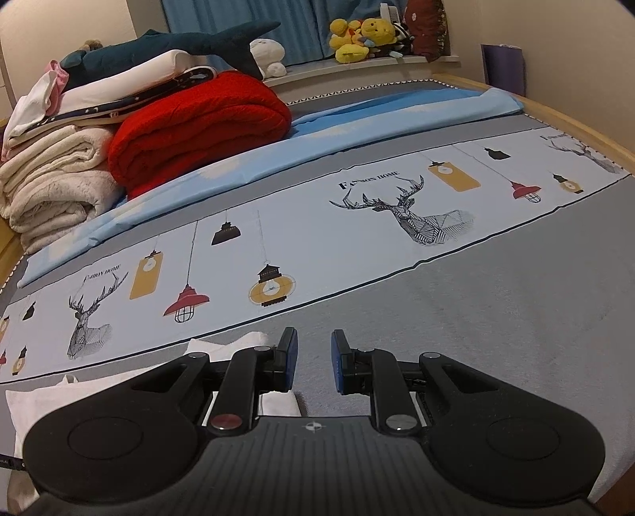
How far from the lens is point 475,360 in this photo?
0.831 feet

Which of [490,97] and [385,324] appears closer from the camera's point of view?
[385,324]

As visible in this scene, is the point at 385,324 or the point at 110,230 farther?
the point at 110,230

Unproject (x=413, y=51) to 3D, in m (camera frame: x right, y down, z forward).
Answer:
(0.498, -1.079, 1.140)

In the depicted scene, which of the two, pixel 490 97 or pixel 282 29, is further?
pixel 282 29

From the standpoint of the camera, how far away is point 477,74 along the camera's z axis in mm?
1061

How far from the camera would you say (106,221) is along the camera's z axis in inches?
27.03

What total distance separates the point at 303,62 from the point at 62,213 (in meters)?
1.62

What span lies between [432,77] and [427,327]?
4.617ft

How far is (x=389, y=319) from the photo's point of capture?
0.32 m

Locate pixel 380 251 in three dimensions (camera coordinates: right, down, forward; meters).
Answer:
(0.089, -0.022, 0.399)

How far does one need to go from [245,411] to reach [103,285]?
1.959 feet

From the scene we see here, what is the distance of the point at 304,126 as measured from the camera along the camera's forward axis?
2.922ft

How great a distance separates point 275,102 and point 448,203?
586mm

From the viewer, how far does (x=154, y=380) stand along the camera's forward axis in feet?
0.24

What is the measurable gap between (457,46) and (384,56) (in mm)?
394

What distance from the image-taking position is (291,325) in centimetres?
34.1

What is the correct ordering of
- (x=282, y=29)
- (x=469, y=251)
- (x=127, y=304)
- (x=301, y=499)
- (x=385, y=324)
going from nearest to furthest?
(x=301, y=499)
(x=385, y=324)
(x=469, y=251)
(x=127, y=304)
(x=282, y=29)

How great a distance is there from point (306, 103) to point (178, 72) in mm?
586

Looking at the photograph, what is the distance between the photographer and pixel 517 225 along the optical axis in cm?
37.3

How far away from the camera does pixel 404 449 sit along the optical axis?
4.8 centimetres

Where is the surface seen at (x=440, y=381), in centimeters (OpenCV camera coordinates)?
(3.4, 3.1, 7.2)

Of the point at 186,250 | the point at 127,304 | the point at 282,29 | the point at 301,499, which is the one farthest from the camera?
the point at 282,29
